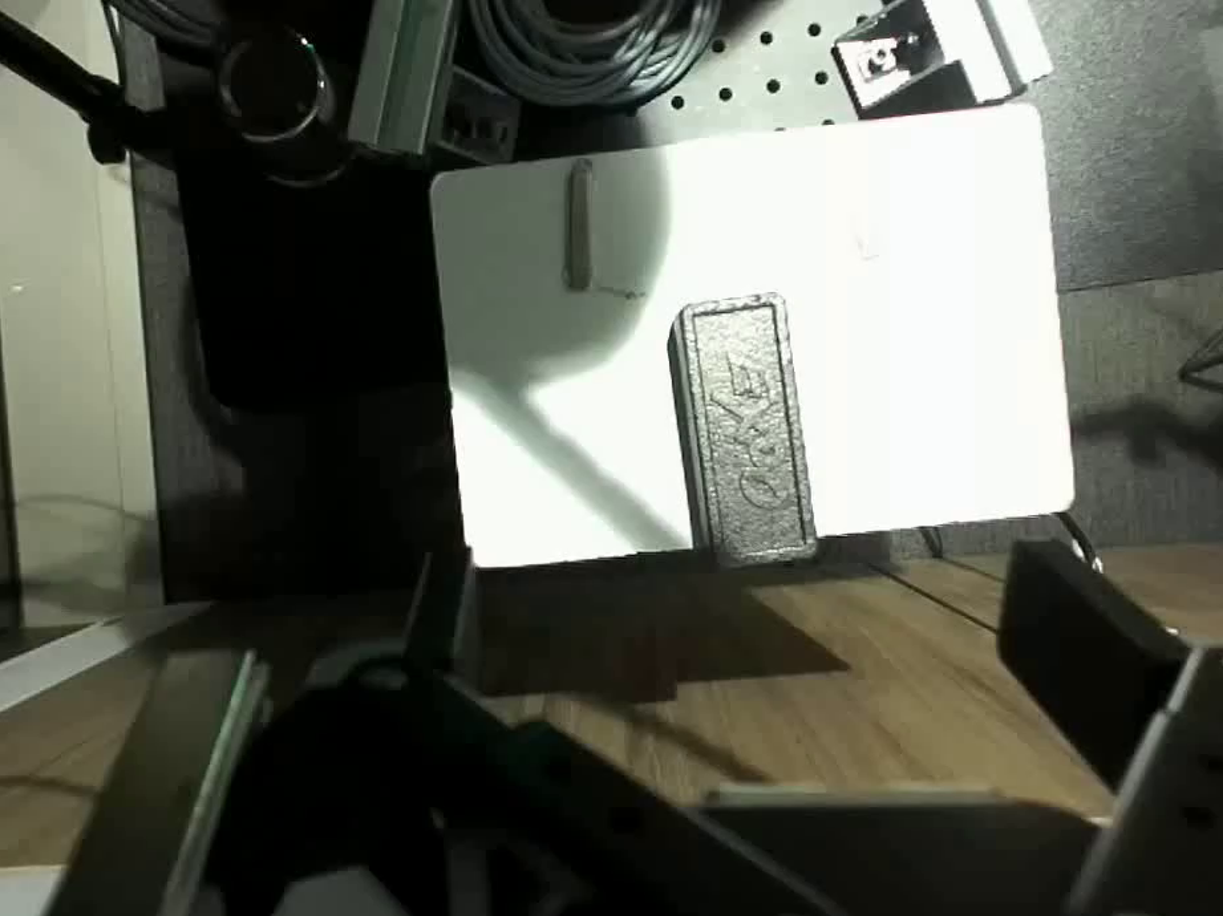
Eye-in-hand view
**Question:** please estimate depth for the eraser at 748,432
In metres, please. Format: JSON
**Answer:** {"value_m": 0.464}

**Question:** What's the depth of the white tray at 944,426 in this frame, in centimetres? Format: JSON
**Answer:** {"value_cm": 47.3}

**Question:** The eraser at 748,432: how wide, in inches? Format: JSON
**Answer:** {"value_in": 2.3}

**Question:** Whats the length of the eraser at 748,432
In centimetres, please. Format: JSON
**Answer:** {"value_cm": 12.8}

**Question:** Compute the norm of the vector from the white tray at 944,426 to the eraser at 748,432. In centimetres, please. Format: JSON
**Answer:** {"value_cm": 9.7}

